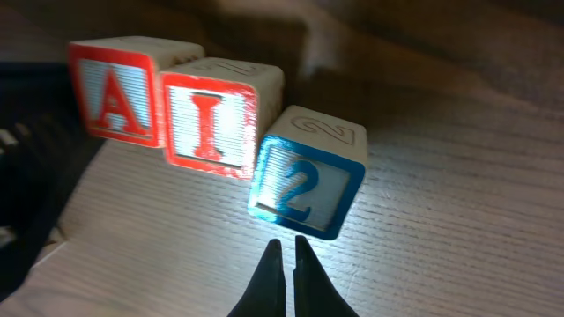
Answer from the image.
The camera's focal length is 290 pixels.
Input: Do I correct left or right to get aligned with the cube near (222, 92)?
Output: left
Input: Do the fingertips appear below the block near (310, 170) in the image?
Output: yes
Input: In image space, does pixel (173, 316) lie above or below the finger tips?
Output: below
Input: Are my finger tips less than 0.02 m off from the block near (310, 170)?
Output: no
